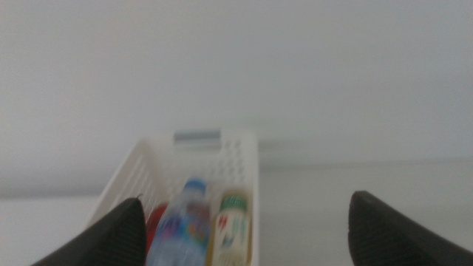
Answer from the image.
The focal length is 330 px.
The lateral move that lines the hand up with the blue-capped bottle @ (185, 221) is 7.1 cm to the left.
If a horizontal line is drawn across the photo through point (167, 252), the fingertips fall above it.
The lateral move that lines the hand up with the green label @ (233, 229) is 0.8 cm to the left.
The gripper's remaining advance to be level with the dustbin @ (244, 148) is 37.3 cm.
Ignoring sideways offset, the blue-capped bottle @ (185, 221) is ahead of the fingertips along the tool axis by 27.0 cm.
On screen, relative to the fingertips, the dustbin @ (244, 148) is higher.
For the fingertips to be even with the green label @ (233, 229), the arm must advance 26.7 cm.
